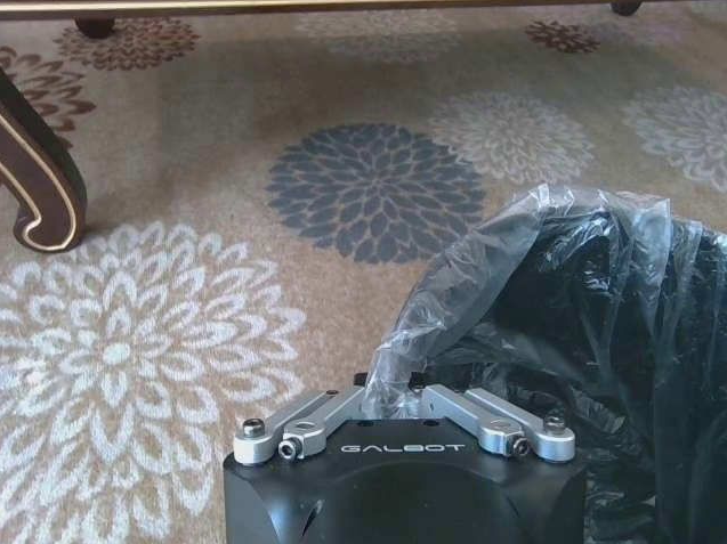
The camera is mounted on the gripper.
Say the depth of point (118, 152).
roughly 786mm
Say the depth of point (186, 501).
roughly 444mm
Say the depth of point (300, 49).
roughly 1092mm
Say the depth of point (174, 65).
roughly 998mm
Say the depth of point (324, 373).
roughly 546mm
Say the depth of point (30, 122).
roughly 518mm
